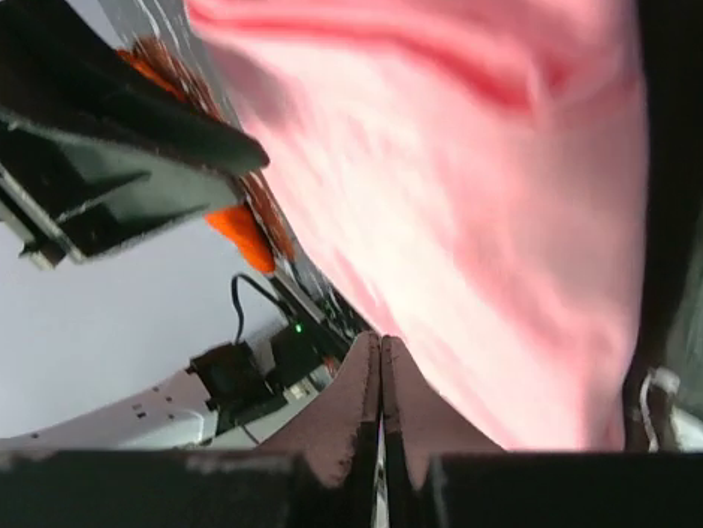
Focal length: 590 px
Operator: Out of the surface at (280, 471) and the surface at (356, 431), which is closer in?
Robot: The surface at (280, 471)
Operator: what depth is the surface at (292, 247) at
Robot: 50.2cm
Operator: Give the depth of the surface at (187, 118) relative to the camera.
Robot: 24.6cm
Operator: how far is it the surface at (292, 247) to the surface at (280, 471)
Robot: 47.1cm
